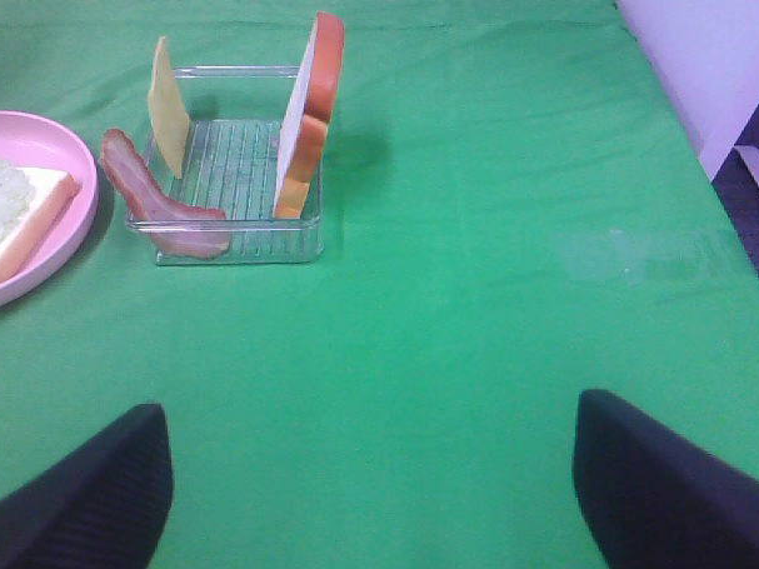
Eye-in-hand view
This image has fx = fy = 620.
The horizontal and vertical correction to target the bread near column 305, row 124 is 3.3 centimeters to the left and 1.9 centimeters up.
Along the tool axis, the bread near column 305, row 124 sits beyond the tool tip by 32.7 centimeters.
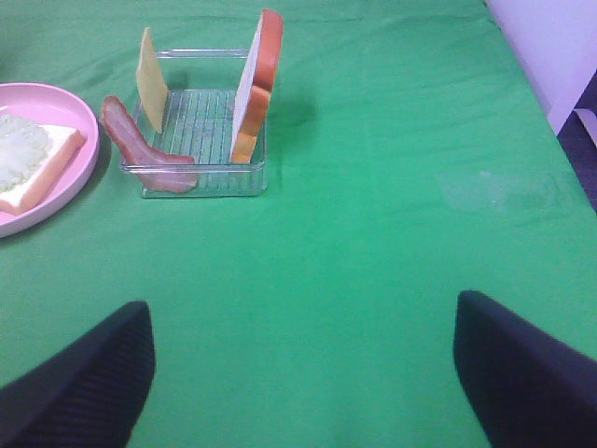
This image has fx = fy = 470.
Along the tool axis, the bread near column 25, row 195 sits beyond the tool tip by 30.9 centimeters.
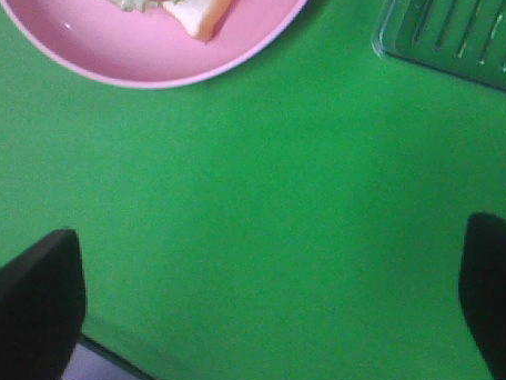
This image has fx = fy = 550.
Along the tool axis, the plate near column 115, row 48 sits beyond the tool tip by 20.5 centimeters.
